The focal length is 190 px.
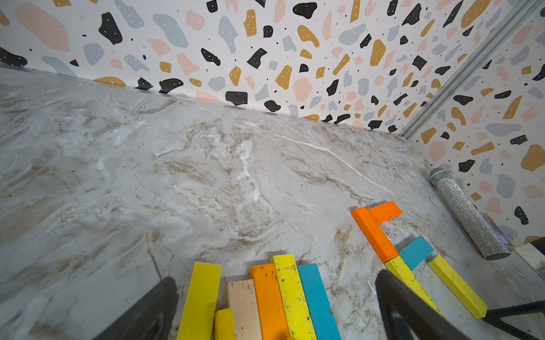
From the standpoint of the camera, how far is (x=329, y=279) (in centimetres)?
26.3

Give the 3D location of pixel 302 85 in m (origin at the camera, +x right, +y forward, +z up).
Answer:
(0.088, 0.505, 0.224)

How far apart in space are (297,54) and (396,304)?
1.591 feet

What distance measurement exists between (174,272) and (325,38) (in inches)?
20.10

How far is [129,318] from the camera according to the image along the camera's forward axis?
0.232 ft

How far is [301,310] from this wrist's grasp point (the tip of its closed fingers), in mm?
152

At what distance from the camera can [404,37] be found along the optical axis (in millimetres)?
482

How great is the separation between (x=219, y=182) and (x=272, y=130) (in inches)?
7.82

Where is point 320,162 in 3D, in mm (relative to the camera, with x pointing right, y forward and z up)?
(115, 429, 29)

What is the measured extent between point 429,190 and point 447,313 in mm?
320

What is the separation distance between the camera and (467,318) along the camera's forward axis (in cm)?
29.7

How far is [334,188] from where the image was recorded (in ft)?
1.28

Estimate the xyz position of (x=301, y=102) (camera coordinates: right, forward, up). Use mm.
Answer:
(90, 542, 195)

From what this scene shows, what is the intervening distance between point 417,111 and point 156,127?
32.40 inches

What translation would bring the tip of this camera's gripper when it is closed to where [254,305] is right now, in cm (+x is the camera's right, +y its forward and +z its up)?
(-1.6, 10.7, -7.7)

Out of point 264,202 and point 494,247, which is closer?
point 264,202

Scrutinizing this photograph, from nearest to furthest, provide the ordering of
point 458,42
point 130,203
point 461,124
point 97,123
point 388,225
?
point 130,203 < point 97,123 < point 388,225 < point 458,42 < point 461,124

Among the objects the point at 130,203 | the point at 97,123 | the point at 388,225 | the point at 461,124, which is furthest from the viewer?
the point at 461,124

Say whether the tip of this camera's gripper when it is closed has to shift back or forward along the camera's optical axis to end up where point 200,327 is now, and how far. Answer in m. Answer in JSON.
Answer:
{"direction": "forward", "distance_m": 0.081}

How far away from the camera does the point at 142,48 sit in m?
0.36

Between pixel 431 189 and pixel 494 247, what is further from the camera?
pixel 431 189

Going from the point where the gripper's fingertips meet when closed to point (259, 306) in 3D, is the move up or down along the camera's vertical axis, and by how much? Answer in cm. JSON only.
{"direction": "down", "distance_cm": 7.8}

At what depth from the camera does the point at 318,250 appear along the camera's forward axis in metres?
0.28

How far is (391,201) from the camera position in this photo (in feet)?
1.31

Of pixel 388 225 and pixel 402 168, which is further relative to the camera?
pixel 402 168

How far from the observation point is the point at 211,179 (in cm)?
30.3

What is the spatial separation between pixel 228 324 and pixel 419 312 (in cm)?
15.9
